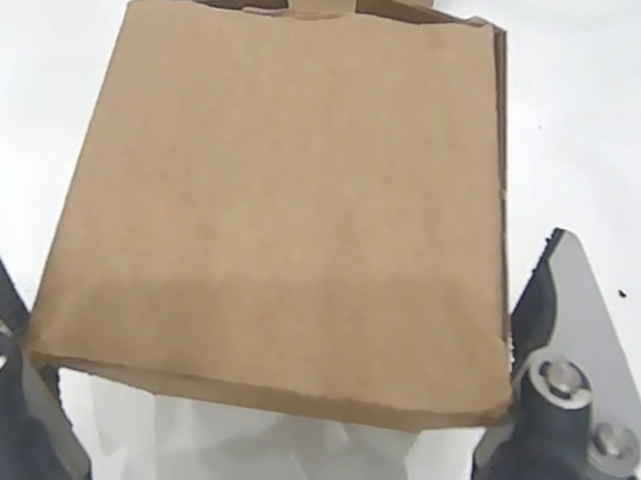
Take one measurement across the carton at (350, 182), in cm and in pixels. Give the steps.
True size ≈ 7.7 cm
Edge pixels: (84, 144), (504, 205)
Size in the image = √((504 − 84)² + (205 − 144)²) = 424 px
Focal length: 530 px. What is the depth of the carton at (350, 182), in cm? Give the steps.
Distance = focal length × true size / size in the image = 530 × 7.7 / 424 = 9.6 cm
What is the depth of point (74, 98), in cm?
20.7
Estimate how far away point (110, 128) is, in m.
0.10
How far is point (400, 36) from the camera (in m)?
0.11
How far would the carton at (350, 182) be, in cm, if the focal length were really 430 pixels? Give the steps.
Distance = focal length × true size / size in the image = 430 × 7.7 / 424 = 7.8 cm
